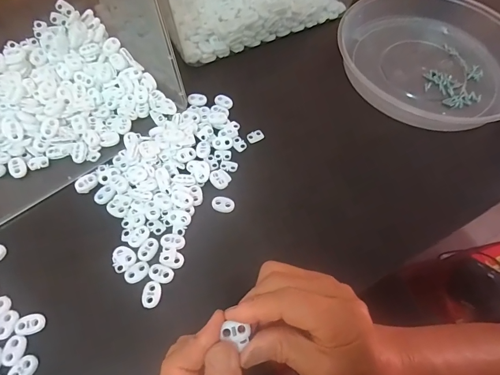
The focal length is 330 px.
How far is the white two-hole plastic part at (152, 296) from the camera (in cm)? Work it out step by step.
Edge pixels: (151, 281), (151, 308)
Physical span: about 2.4 cm
Apparent span = 308 - 281 = 27 px
Distance = focal length * physical span / apparent span = 330 * 2.4 / 27 = 29.3 cm
